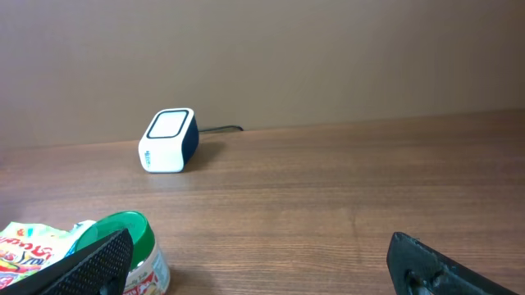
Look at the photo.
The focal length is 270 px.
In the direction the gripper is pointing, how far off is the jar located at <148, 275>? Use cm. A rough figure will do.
10 cm
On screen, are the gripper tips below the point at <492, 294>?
no
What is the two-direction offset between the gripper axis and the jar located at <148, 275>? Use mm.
left by 102 mm; down by 136 mm
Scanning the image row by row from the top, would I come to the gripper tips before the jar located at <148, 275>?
yes
